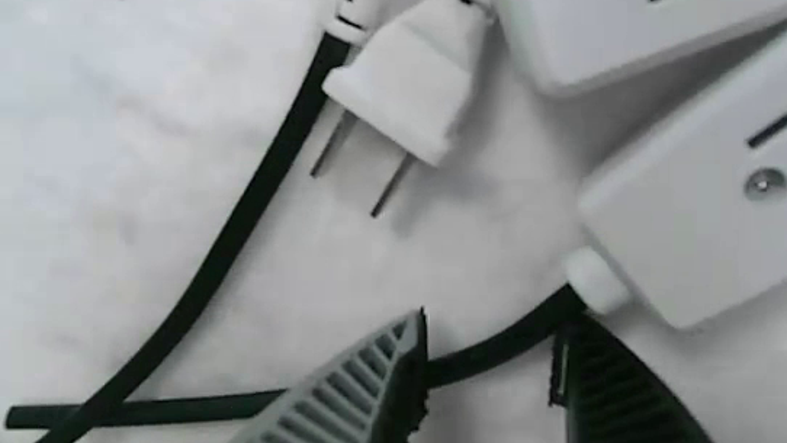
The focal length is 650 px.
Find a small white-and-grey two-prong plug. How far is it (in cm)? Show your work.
Location: (408, 86)
Edge pixels: (374, 37), (459, 122)
Span in pixels = sqrt((459 - 374)**2 + (122 - 37)**2) = 120 px
Actual span ~ 1.9 cm
Distance from the camera = focal length * actual span / span in pixels = 650 * 1.9 / 120 = 10.3 cm
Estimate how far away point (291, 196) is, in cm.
12.6
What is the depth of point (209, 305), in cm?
13.5
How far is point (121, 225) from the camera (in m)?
0.133
